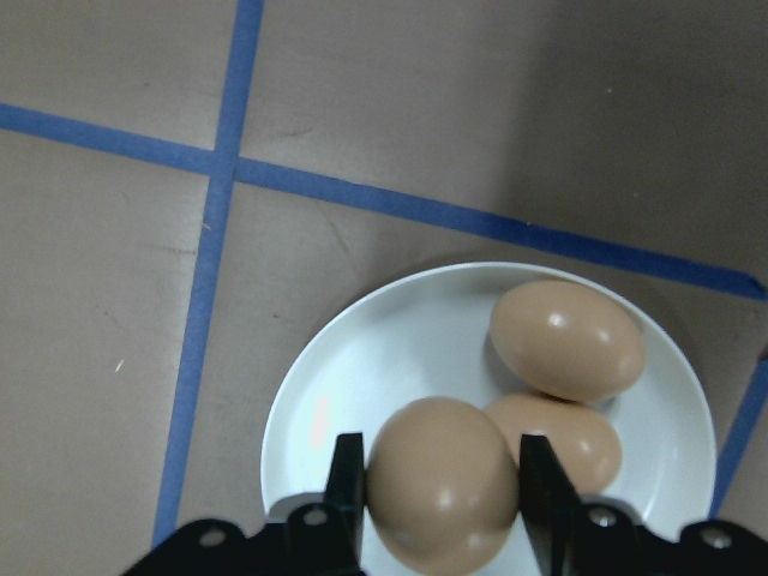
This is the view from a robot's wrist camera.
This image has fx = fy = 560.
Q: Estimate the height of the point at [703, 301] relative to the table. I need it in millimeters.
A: 0
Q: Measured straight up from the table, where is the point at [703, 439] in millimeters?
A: 18
